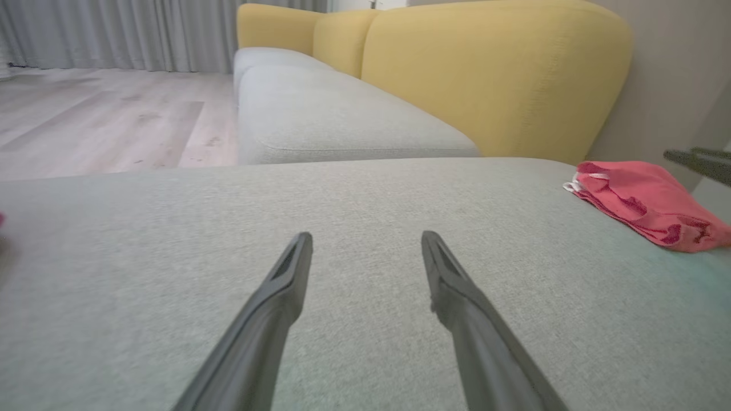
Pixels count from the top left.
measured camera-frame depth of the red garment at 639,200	33.6 cm
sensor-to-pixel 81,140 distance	120.7 cm
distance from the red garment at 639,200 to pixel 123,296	52.0 cm
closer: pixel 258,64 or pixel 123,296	Pixel 123,296
